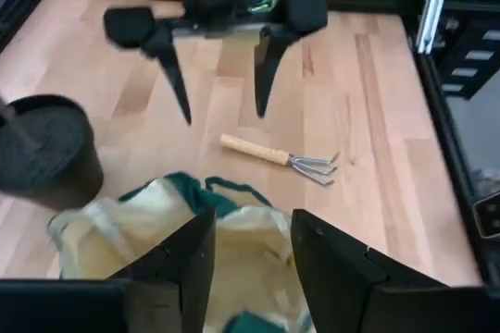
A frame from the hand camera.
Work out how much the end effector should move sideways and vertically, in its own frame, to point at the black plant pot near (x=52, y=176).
17.9 centimetres left, 5.0 centimetres down.

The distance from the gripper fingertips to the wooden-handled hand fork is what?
30.6 centimetres.

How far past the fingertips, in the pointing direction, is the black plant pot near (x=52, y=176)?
17.4 centimetres.

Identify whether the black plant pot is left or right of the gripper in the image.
Left.

